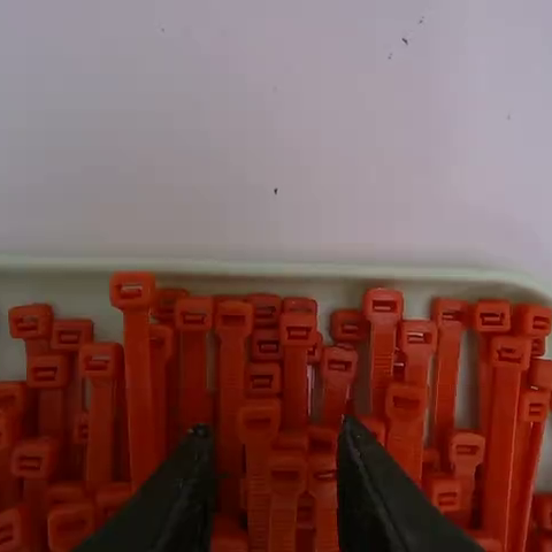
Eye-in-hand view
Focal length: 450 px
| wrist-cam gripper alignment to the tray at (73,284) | left 5.2 centimeters, up 2.1 centimeters |
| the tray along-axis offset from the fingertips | 3.3 centimeters |
